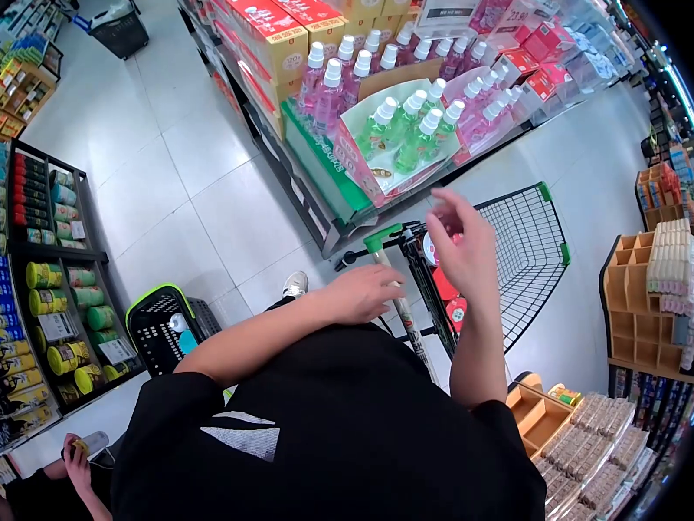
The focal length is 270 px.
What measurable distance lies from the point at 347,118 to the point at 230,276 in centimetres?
119.2

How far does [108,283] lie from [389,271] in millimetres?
1629

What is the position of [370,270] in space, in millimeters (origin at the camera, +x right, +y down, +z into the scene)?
(38, 15, 426)

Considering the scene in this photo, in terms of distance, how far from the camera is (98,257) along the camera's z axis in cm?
110.5

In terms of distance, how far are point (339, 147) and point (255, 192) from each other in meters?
1.10

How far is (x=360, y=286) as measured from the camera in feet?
1.32

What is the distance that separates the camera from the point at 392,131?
1.336 ft

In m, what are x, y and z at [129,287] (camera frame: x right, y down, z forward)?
(-1.319, 0.163, 1.225)

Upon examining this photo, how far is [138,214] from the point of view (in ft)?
4.16

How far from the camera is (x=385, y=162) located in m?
0.44

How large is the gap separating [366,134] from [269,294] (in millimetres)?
1124

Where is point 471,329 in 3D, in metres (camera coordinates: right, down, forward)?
(0.168, 0.090, 0.321)

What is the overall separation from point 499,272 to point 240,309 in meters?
1.30

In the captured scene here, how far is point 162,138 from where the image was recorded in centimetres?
127.5

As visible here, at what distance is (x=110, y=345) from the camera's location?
948 mm

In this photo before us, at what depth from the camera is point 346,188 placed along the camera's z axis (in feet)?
1.45

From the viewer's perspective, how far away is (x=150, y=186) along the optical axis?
1.30m

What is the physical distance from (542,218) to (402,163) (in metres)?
0.83
